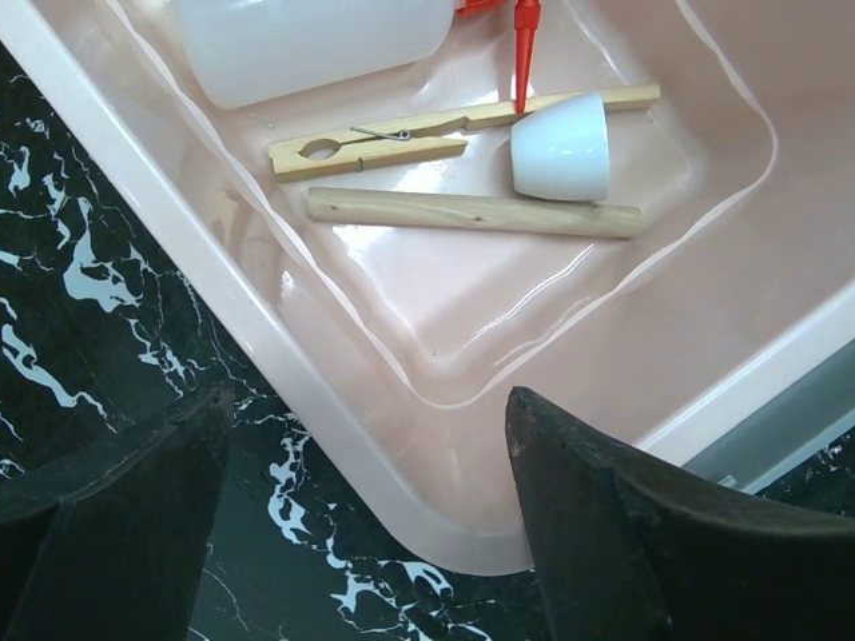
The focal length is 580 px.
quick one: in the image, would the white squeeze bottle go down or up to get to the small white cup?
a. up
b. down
b. down
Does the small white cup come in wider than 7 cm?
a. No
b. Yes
a. No
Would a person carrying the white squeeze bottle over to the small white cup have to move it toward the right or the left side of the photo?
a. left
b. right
b. right
